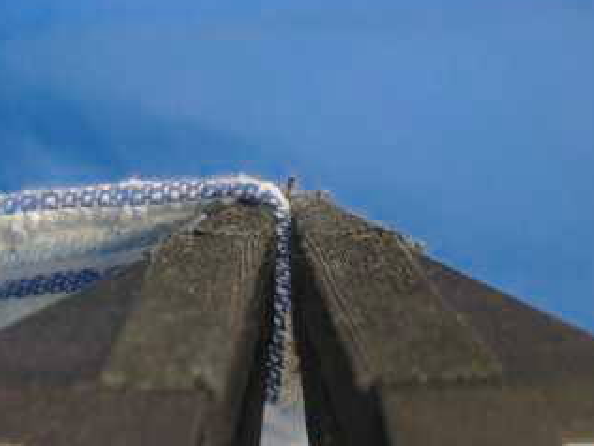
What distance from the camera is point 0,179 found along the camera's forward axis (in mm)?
325

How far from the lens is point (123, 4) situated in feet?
1.16

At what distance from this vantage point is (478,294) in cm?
10.4

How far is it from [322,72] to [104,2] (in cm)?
6.8

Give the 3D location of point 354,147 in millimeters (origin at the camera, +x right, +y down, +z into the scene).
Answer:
(16, -22, 343)

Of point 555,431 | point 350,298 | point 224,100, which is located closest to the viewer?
point 555,431

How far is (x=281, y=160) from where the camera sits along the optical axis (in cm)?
33.8

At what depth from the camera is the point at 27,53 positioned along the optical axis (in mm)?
342

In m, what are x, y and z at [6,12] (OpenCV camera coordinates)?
(-0.085, -0.062, 0.347)

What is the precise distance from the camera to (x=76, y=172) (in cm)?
32.9

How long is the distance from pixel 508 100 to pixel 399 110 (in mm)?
34

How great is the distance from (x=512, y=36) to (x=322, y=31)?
59 mm

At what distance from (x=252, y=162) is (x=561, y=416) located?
0.859 feet

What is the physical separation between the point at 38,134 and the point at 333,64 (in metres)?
0.09

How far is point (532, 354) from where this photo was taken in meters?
0.09

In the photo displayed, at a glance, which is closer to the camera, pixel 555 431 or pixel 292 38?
pixel 555 431

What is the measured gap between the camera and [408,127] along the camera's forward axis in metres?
0.35

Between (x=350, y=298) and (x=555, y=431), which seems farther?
(x=350, y=298)

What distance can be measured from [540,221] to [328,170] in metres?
0.06

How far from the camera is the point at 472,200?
13.46 inches

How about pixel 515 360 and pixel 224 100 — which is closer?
pixel 515 360

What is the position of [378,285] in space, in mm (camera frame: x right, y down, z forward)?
(7, 6, 110)

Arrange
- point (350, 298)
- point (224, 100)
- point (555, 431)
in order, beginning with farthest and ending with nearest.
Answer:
point (224, 100), point (350, 298), point (555, 431)
